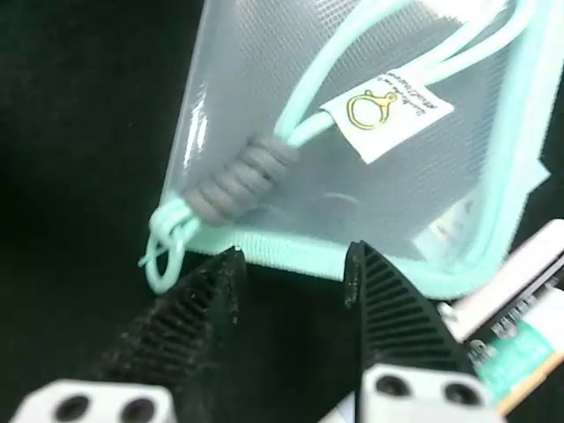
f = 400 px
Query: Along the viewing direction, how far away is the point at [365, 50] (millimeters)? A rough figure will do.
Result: 163 mm.
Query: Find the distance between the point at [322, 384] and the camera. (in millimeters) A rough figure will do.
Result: 170 mm.
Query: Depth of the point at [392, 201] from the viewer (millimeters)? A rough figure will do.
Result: 169 mm.
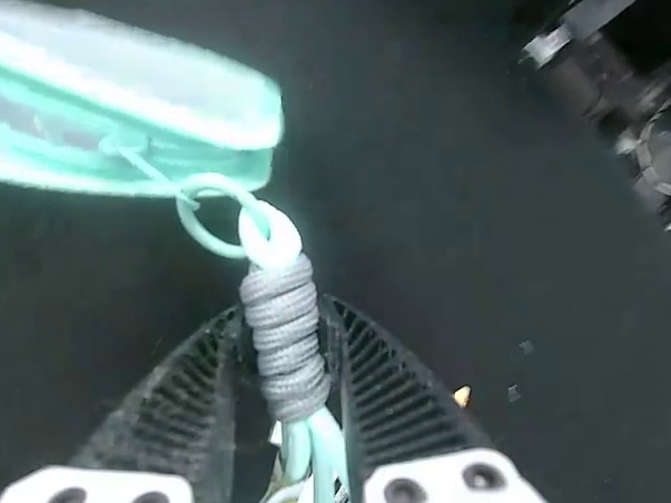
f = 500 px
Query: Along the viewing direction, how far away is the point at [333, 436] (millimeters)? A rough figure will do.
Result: 131 mm.
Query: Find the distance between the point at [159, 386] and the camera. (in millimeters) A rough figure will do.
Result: 98 mm.
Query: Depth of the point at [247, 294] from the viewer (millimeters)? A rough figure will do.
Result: 125 mm.
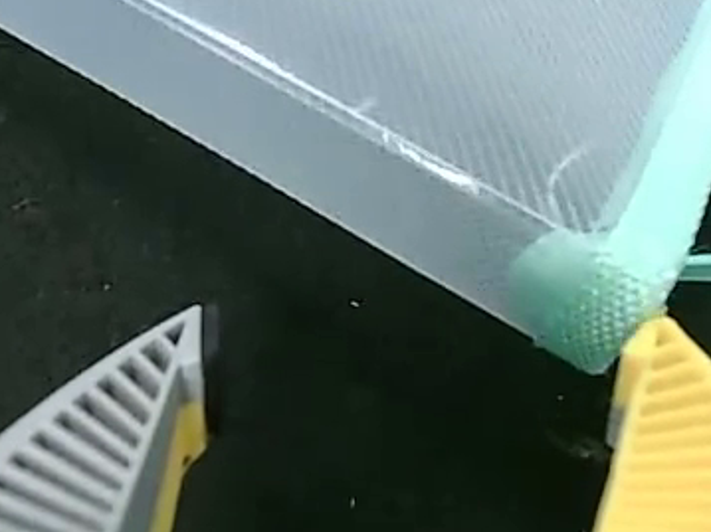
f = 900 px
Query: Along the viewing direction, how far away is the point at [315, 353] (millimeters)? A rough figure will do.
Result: 176 mm.
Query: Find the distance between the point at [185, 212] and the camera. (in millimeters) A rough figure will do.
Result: 177 mm.
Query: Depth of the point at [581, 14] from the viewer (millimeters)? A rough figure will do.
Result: 188 mm.
